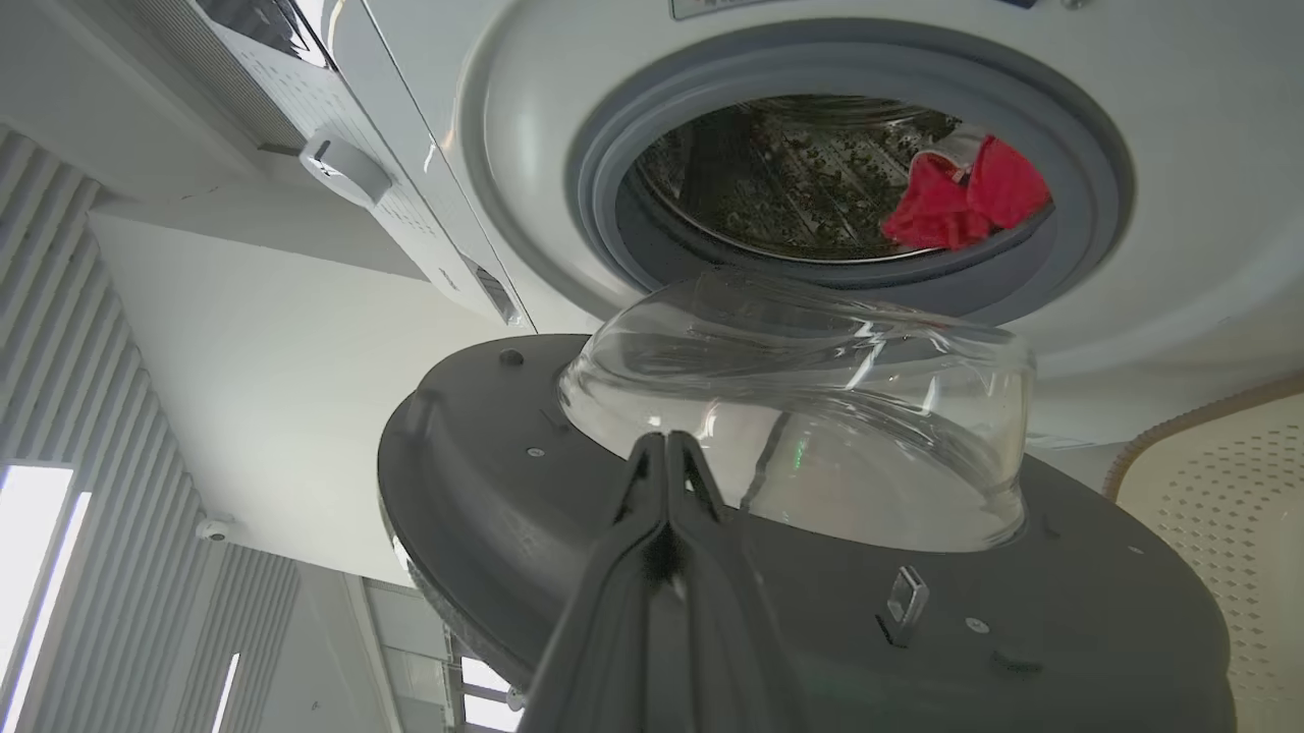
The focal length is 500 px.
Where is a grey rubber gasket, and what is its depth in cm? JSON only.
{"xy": [921, 64], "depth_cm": 17.8}
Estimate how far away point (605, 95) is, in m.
0.227
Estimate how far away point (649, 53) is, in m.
0.201
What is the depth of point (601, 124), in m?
0.245
